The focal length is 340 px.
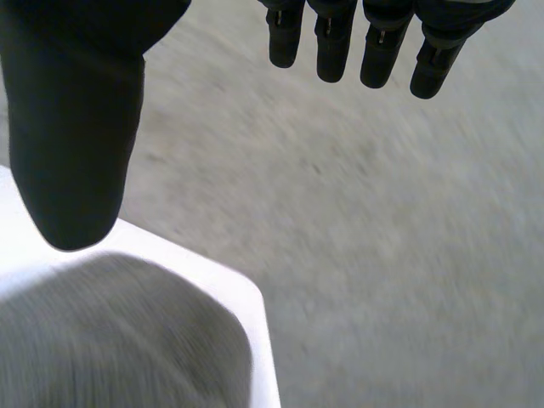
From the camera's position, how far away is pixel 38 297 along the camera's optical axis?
0.633ft

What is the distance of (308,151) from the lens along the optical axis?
0.525m

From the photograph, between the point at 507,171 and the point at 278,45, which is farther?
the point at 507,171

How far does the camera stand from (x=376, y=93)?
1.686 feet

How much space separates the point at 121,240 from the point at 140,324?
27.9cm

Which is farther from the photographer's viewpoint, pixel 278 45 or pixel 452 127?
pixel 452 127

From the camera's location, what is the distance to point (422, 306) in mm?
610

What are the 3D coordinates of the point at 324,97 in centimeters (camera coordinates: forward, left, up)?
(50.8, -8.4, 15.8)

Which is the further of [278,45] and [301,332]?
[301,332]

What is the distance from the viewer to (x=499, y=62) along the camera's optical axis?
52.1 cm

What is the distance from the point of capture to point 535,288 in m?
0.624

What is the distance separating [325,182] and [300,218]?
0.070m

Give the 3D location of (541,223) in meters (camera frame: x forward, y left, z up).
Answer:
(0.593, -0.488, -0.041)

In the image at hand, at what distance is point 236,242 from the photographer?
0.548m

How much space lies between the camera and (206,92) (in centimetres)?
49.0

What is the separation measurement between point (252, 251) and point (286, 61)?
0.428 m

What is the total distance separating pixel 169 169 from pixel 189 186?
0.127ft

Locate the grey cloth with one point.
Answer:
(110,339)
